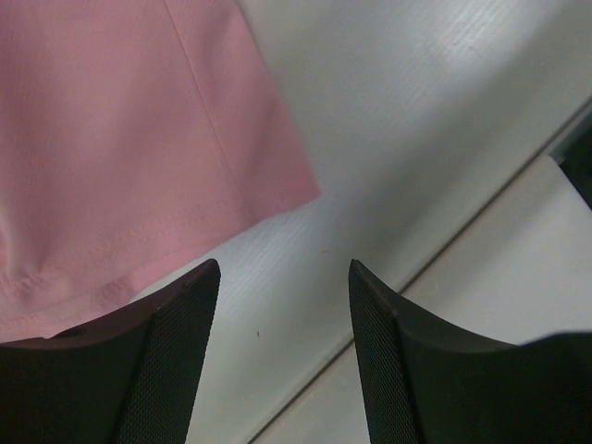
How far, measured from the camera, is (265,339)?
0.21m

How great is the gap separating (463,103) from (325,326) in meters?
0.14

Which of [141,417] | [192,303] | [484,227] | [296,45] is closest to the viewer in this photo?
[141,417]

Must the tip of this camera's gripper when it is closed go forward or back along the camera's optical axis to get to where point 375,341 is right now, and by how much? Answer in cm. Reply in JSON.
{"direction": "back", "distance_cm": 5.3}

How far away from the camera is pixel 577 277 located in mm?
230

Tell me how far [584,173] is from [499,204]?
5.1 cm

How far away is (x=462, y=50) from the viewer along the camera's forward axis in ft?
0.56

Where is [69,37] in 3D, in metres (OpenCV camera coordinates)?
(-0.092, -0.076, 0.146)

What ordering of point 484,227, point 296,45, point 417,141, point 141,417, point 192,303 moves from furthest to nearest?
point 484,227 > point 417,141 > point 296,45 > point 192,303 > point 141,417

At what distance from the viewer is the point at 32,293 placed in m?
0.18

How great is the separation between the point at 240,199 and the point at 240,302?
0.197ft

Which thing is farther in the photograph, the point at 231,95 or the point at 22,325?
the point at 22,325

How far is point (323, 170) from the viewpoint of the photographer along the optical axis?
0.18 metres

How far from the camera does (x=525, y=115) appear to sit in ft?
0.62

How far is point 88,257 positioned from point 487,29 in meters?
0.22

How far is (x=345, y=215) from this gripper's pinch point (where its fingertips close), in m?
0.06

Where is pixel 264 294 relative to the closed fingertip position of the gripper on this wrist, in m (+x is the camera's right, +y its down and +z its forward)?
(-0.012, 0.022, 0.054)

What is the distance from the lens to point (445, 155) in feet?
0.62

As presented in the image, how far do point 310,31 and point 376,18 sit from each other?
0.03 metres

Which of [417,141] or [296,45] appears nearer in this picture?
[296,45]

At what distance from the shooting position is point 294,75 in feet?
0.54

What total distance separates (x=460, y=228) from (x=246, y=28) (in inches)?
6.03

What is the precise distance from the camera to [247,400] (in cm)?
23.0

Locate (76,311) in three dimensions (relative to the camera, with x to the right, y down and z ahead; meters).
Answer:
(-0.116, 0.045, 0.190)

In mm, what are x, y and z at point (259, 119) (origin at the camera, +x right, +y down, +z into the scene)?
(-17, -49, 169)

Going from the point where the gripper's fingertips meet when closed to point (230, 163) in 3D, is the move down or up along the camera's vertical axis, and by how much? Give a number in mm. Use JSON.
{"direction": "up", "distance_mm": 46}

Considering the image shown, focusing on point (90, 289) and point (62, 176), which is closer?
point (62, 176)
